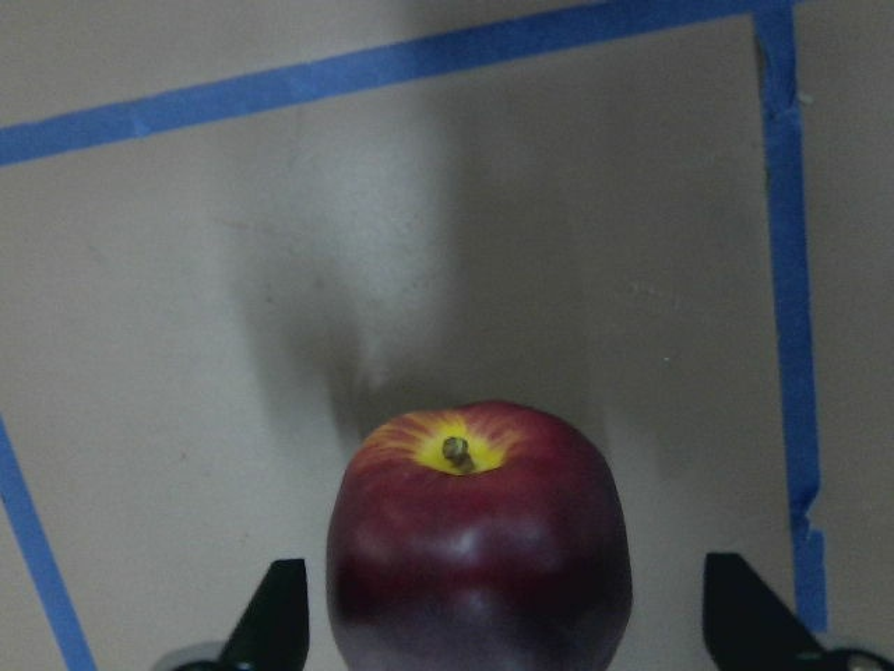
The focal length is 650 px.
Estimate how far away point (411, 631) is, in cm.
13.7
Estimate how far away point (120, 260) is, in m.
0.164
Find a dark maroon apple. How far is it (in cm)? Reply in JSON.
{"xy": [479, 558], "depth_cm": 13.4}
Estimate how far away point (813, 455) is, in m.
0.181
